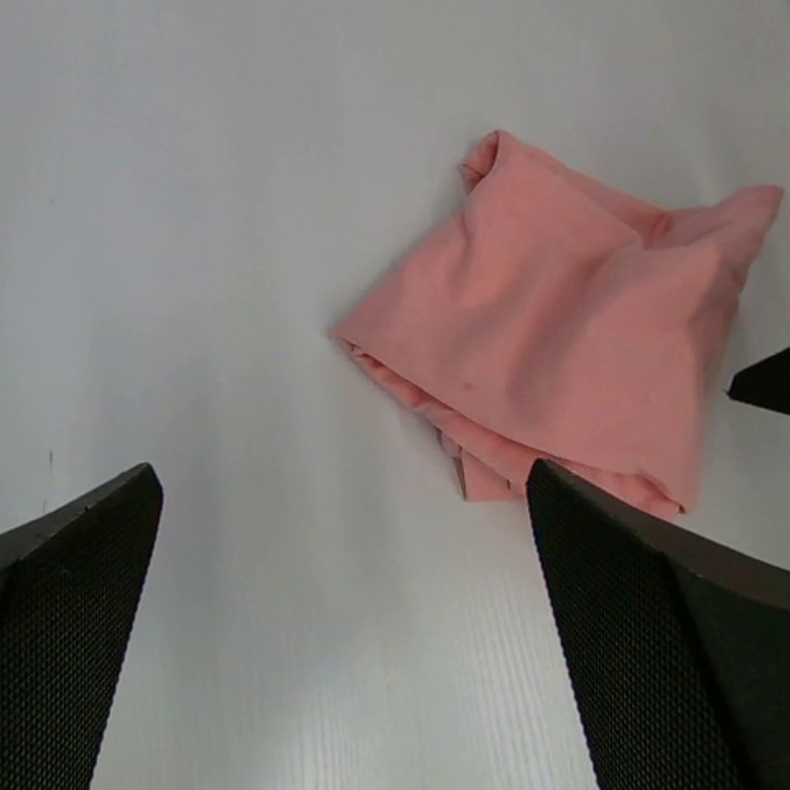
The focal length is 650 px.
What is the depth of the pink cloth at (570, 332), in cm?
34.2
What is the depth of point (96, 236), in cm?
37.1
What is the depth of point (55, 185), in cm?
37.7
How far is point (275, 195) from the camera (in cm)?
39.3
